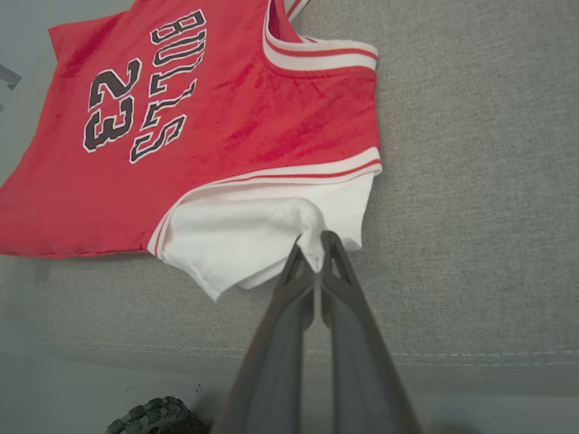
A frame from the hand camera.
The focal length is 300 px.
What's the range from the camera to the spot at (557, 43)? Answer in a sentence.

Seen from the camera, the spot at (557, 43) lies at a depth of 14.3 cm.

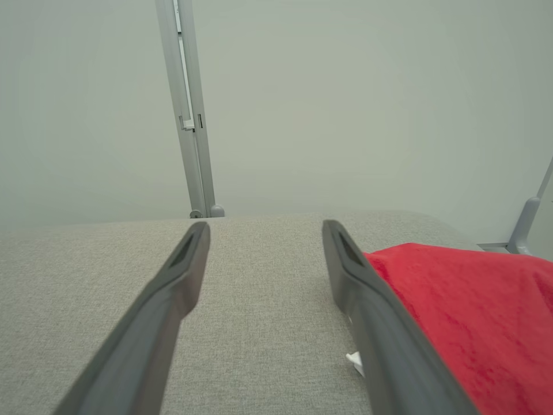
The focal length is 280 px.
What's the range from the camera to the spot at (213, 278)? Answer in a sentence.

Seen from the camera, the spot at (213, 278) lies at a depth of 35.3 cm.

